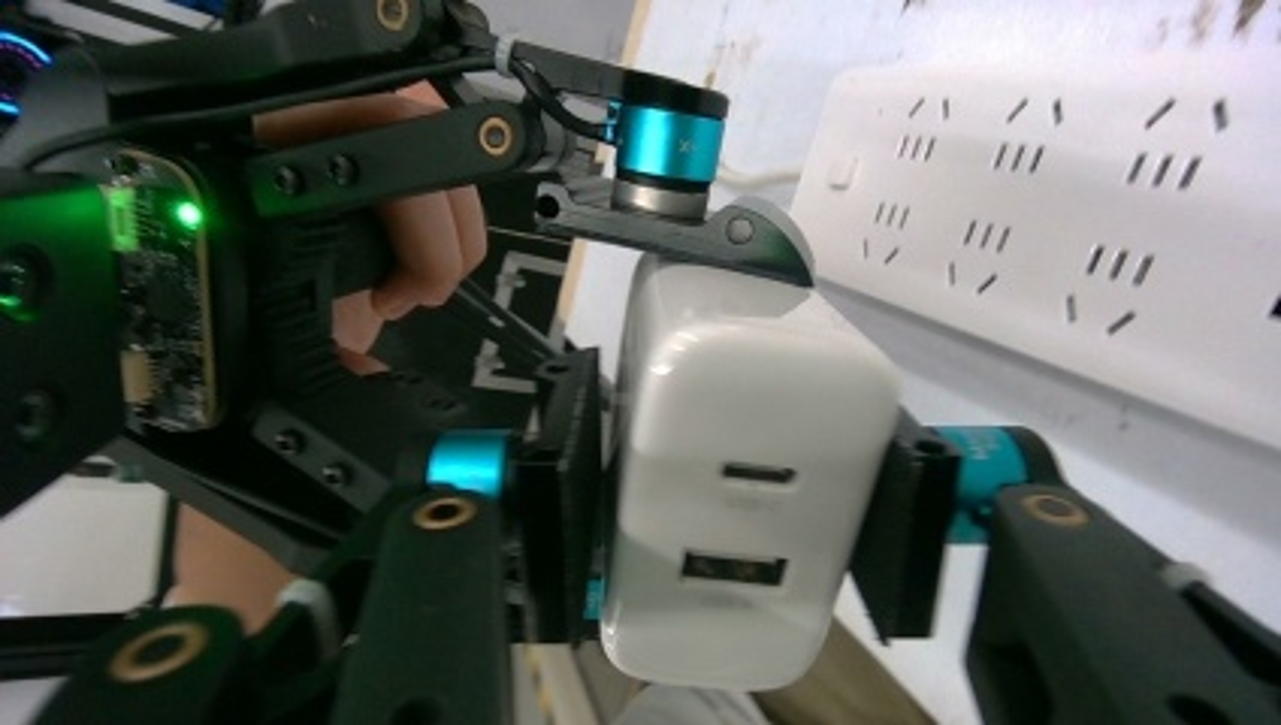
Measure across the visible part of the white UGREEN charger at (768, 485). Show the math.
True span: about 2.3 cm
Edge pixels: (618, 464), (866, 500)
Apparent span = sqrt((866 - 618)^2 + (500 - 464)^2) = 251 px
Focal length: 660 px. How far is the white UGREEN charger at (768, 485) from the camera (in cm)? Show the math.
Depth = focal length * true span / apparent span = 660 * 2.3 / 251 = 6.0 cm
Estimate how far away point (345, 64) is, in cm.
8.0
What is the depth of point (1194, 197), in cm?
16.0
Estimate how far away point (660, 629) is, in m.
0.065
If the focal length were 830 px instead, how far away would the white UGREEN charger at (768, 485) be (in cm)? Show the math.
Depth = focal length * true span / apparent span = 830 * 2.3 / 251 = 7.6 cm
